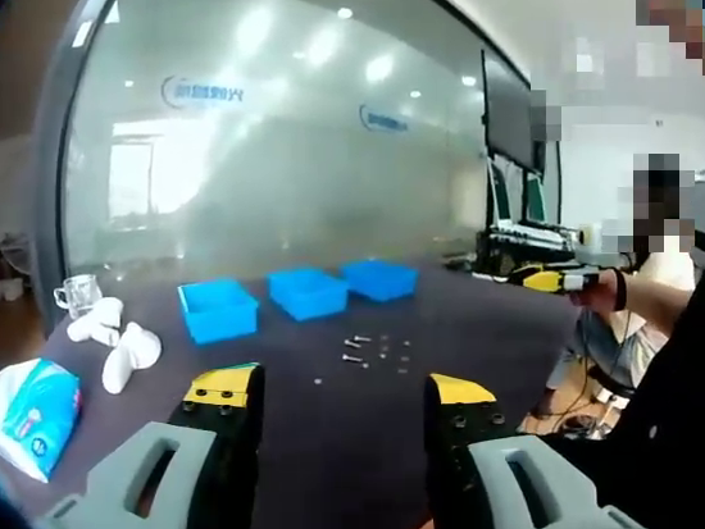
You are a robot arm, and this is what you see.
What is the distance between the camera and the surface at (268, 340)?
Around 41.3 centimetres.
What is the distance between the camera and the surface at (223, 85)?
Around 56.7 centimetres.
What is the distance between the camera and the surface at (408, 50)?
Around 89.3 centimetres.
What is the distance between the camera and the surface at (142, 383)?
Around 24.3 centimetres.
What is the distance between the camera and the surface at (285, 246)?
Around 78.5 centimetres.
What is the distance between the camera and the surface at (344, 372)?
Around 33.7 centimetres.
